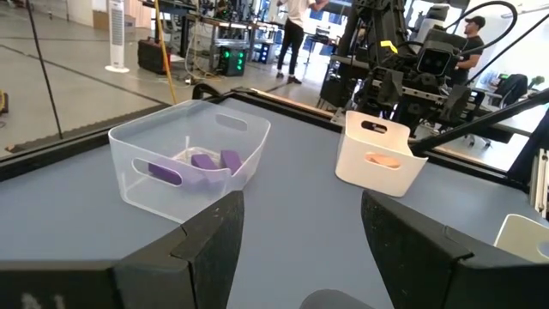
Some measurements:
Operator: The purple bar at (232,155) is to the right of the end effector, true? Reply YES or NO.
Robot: NO
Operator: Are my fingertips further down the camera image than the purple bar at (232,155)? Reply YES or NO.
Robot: YES
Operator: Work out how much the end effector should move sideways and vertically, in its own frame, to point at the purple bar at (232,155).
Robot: 0.083 m left, then 0.095 m down
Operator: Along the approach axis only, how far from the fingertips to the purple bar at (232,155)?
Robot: 0.325 m
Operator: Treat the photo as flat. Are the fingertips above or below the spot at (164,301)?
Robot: above
